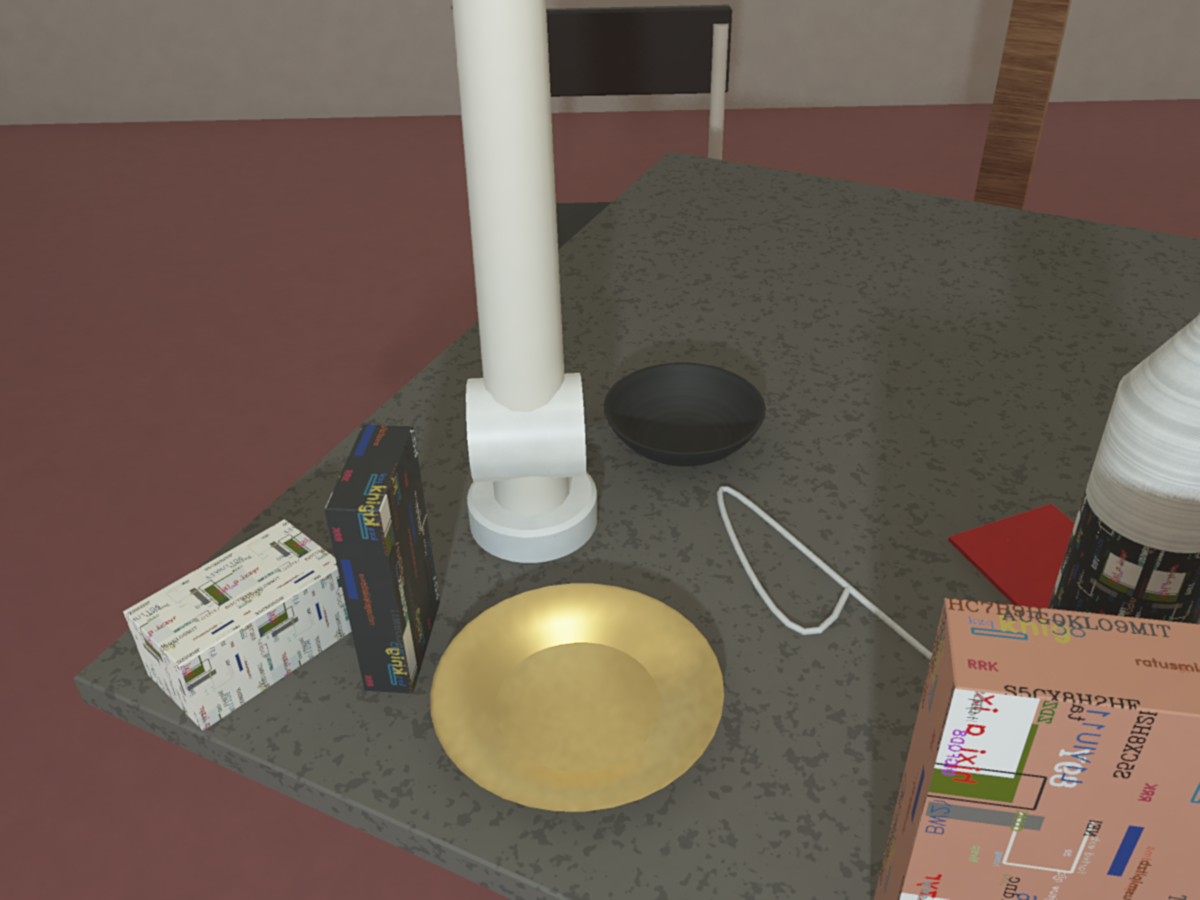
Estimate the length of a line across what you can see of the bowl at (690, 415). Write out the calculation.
Real size ≈ 14.3 cm
Endpoints: (605, 415), (764, 415)
Size in pixels = 764 - 605 = 159 px
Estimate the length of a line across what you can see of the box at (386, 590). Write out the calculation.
Real size ≈ 19.0 cm
Endpoints: (362, 426), (402, 692)
Size in pixels = √((402 - 362)² + (692 - 426)²) = 269 px
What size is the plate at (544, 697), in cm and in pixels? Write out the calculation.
Real size ≈ 19.9 cm
Endpoints: (430, 697), (723, 697)
Size in pixels = 723 - 430 = 293 px
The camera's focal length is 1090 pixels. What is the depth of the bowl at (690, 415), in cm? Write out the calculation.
Distance = focal length · real size / size in pixels = 1090 · 14.3 / 159 = 98.0 cm
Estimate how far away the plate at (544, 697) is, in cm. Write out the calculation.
Distance = focal length · real size / size in pixels = 1090 · 19.9 / 293 = 74.0 cm
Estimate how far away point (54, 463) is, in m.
2.364
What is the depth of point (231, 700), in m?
0.760
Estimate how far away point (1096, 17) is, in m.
3.833
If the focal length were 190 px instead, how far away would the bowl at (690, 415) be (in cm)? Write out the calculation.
Distance = focal length · real size / size in pixels = 190 · 14.3 / 159 = 17.1 cm
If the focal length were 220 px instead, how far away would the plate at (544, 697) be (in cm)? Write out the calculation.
Distance = focal length · real size / size in pixels = 220 · 19.9 / 293 = 14.9 cm
